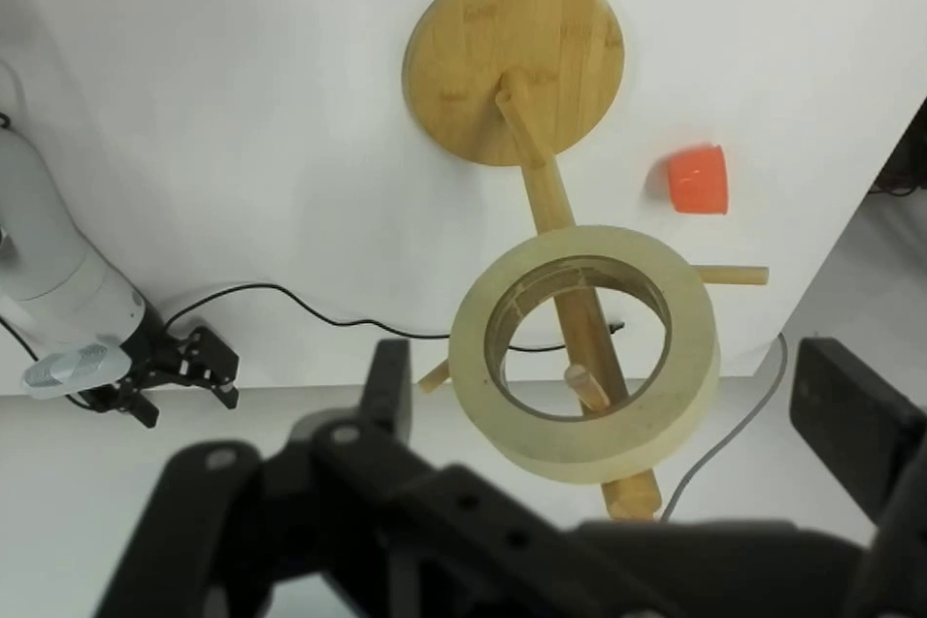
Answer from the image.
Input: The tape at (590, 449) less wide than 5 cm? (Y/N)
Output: N
